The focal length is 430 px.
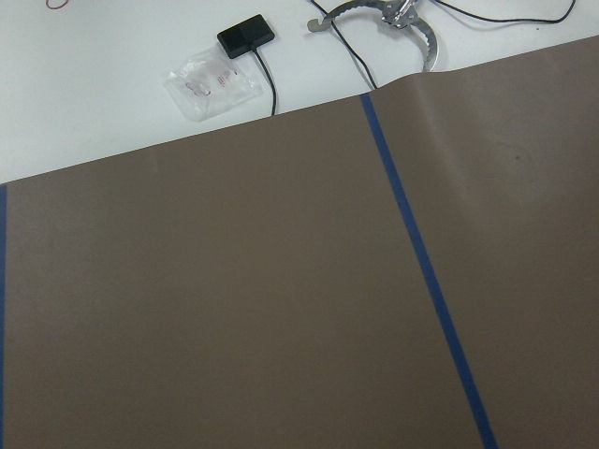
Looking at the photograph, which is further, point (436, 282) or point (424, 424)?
point (436, 282)

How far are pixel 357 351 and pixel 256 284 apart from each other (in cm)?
10.8

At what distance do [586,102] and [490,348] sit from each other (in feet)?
0.892

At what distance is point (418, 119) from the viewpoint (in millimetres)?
448

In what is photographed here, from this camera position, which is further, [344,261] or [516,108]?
[516,108]

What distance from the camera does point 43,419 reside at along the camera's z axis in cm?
38.2

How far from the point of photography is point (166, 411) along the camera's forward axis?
0.374m

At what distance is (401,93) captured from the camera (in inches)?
18.12

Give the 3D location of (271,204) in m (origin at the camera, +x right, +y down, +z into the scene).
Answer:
(-0.027, -0.022, 0.432)

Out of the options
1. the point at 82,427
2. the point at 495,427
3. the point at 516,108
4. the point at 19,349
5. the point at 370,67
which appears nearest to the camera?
the point at 495,427

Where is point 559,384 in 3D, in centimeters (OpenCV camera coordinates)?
(21.0, 12.9, 35.0)

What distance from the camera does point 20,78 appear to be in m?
0.662

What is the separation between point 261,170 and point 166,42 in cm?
34.6

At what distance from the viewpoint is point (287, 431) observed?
0.359 m

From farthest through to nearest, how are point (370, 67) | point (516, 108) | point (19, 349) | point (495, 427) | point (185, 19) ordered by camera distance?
point (185, 19)
point (370, 67)
point (516, 108)
point (19, 349)
point (495, 427)

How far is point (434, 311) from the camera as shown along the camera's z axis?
1.247 ft

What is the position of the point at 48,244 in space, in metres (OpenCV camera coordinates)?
(-0.255, 0.019, 0.441)

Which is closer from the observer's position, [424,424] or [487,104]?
[424,424]

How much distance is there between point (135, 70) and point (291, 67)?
23.4 centimetres

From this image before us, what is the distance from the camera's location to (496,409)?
0.349m

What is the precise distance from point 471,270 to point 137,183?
341mm

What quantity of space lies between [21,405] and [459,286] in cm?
40.5

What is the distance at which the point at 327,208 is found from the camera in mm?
424
